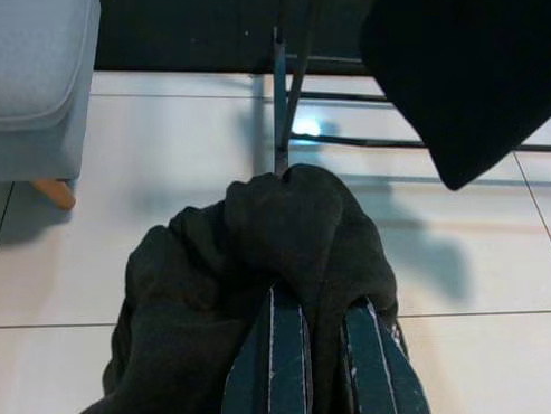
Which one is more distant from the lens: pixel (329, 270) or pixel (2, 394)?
pixel (2, 394)
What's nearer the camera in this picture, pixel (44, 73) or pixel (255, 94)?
pixel (44, 73)
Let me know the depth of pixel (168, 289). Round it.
about 13 cm
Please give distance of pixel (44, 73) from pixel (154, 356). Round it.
about 61 cm
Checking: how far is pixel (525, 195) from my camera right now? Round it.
about 100 cm
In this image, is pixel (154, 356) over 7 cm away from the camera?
yes
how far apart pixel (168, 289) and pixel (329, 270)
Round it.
about 6 cm
